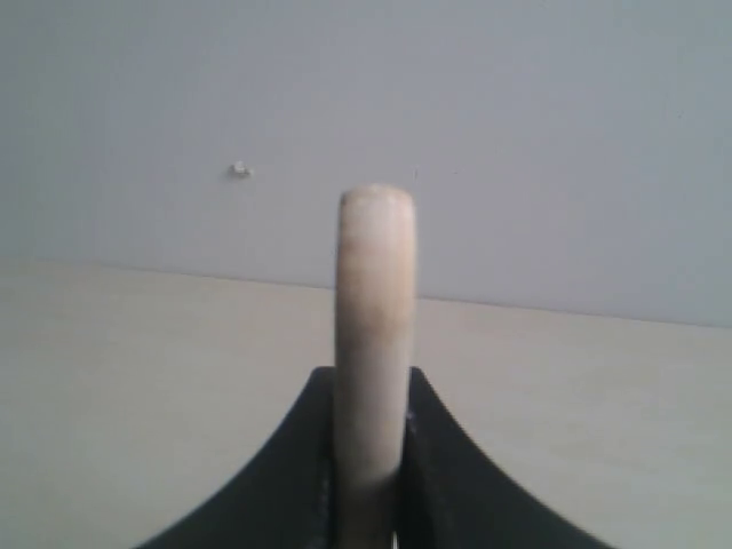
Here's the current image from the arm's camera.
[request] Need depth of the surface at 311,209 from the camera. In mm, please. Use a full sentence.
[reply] The surface at 311,209 appears at a camera distance of 524 millimetres.
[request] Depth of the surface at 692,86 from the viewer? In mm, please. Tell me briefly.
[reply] The surface at 692,86 sits 367 millimetres from the camera.
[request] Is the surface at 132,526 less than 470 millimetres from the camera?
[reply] Yes
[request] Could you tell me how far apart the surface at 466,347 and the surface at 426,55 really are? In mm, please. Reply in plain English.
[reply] Straight-line distance, the surface at 466,347 to the surface at 426,55: 227 millimetres.
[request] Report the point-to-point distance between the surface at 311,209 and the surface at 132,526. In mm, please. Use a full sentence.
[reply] The distance from the surface at 311,209 to the surface at 132,526 is 288 millimetres.
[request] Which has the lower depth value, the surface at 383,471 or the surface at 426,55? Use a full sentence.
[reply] Looking at the surface at 383,471 and the surface at 426,55, what sits nearer the lens is the surface at 383,471.
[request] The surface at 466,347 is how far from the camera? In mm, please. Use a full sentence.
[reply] The distance between the lens and the surface at 466,347 is 453 millimetres.
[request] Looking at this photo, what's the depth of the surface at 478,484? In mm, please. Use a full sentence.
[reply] Relative to the camera, the surface at 478,484 sits at a depth of 76 millimetres.
